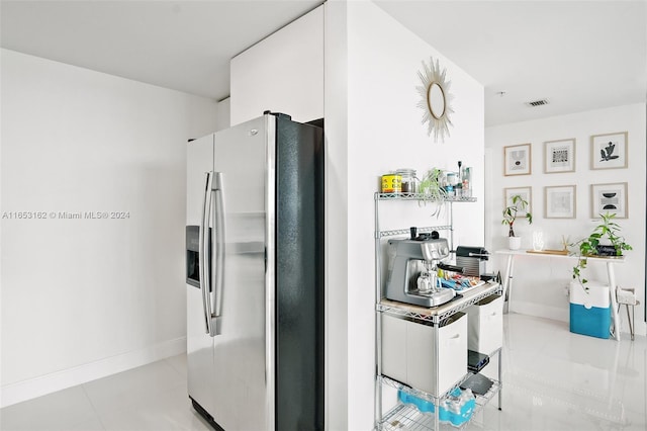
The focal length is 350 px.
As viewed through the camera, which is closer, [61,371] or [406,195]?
[406,195]

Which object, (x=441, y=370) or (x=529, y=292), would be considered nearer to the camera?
(x=441, y=370)

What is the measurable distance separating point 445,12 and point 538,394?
2.72m

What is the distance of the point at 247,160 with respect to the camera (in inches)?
73.6

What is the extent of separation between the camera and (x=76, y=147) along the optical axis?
114 inches

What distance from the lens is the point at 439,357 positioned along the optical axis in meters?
1.81

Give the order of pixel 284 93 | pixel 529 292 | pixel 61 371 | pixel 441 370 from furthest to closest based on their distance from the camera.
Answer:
pixel 529 292 > pixel 61 371 > pixel 284 93 > pixel 441 370

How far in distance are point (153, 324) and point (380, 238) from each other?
7.97 ft

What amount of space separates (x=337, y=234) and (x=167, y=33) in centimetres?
177

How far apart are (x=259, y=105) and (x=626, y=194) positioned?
4.17 m

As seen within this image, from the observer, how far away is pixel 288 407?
186 cm

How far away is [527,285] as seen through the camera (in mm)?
4688

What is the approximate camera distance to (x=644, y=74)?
3.08 metres

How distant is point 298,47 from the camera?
7.18 feet

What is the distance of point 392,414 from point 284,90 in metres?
2.17

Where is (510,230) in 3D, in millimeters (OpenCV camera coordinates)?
(2495, 196, 4742)

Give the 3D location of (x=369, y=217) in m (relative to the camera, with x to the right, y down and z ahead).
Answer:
(0.27, 0.01, 2.06)

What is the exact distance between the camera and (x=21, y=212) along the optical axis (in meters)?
2.64

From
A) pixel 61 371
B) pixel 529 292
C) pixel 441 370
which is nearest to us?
pixel 441 370

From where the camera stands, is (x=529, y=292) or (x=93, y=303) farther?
(x=529, y=292)

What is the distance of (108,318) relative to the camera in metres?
3.04

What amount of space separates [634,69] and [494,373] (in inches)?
110

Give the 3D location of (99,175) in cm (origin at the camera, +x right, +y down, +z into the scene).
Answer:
(-190, -34, 300)
